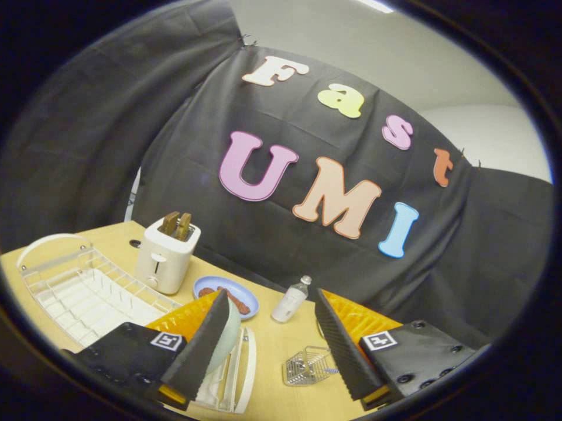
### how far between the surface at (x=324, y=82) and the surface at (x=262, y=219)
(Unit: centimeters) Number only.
89.6

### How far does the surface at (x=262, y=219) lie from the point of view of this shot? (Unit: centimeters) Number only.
80.2

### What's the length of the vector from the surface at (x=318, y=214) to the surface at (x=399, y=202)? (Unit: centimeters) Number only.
42.6

